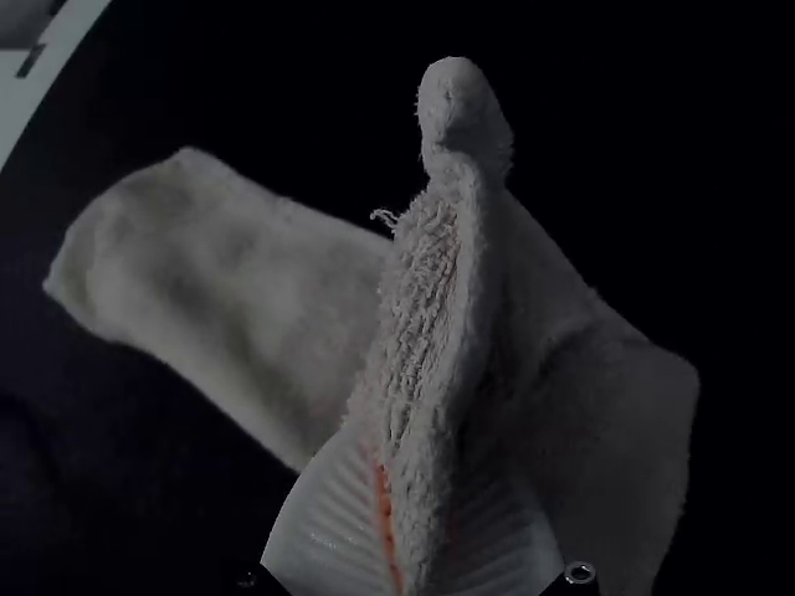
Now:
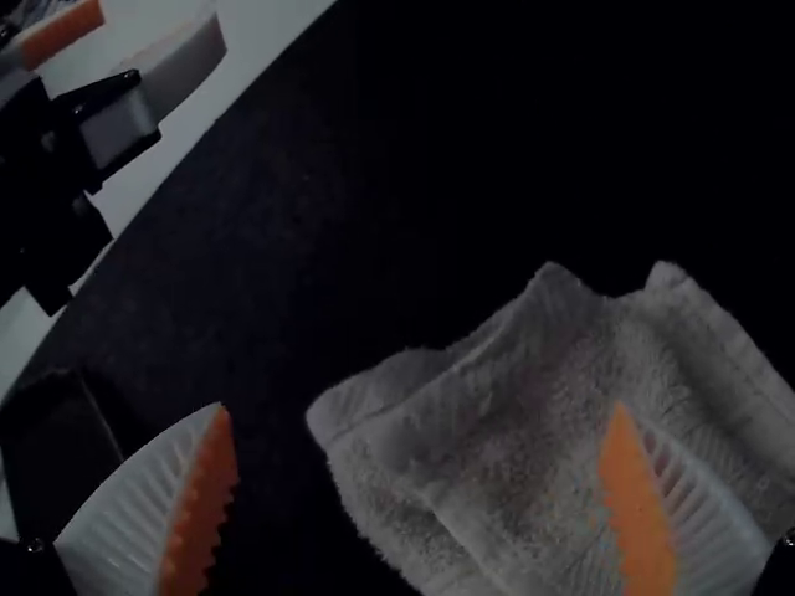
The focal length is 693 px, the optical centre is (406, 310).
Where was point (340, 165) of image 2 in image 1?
[56, 172]
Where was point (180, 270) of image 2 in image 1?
out of view
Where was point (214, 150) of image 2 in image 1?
out of view
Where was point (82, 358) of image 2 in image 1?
out of view
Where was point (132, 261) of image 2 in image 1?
out of view
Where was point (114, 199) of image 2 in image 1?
out of view
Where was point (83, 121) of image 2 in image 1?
out of view
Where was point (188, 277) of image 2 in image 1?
out of view
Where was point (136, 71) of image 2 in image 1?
out of view
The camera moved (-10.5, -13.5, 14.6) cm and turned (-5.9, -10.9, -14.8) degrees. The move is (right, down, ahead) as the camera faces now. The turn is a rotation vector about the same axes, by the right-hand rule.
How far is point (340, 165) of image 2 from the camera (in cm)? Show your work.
Same point in image 1: (56, 172)
Lens distortion: too large to triangulate
Depth ≈ 32.2 cm
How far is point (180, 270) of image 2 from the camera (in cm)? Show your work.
Same point in image 1: out of view, so can't triangulate
Depth ≈ 35.8 cm
